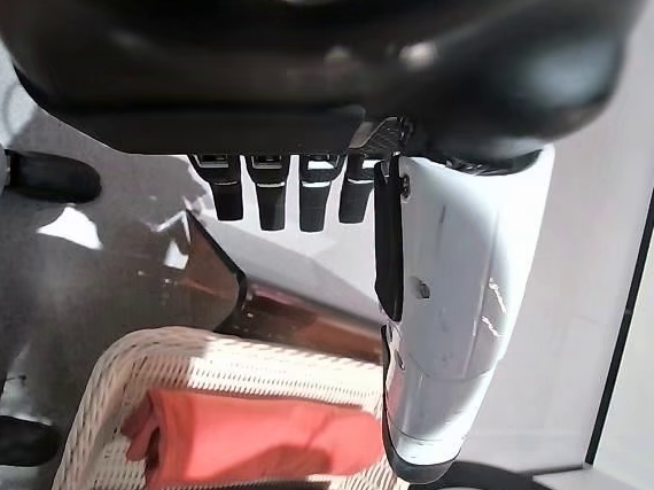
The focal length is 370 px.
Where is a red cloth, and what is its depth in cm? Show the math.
Pixel: (196, 437)
Opposite edges: (249, 398), (255, 478)
Size in the image = sqrt((255 - 249)^2 + (478 - 398)^2) = 80 px
Actual size: about 6.2 cm
Distance = focal length * actual size / size in the image = 370 * 6.2 / 80 = 28.7 cm
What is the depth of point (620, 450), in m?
1.26
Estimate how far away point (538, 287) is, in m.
1.08
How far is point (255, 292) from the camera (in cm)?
32.6
